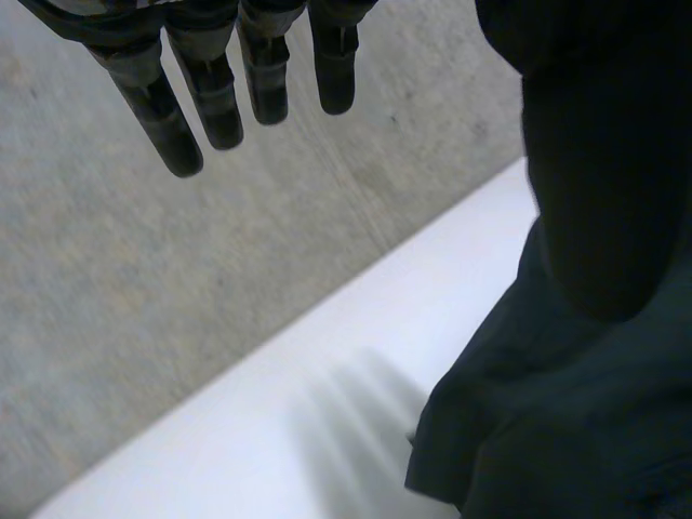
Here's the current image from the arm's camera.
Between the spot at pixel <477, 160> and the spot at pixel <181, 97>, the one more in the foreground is the spot at pixel <181, 97>.
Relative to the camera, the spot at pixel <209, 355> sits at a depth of 53.7 cm.
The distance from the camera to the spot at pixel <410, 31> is 55.7 cm.
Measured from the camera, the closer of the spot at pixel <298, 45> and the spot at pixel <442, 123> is the spot at pixel <298, 45>.
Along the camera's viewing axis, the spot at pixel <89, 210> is 46.9 cm out.
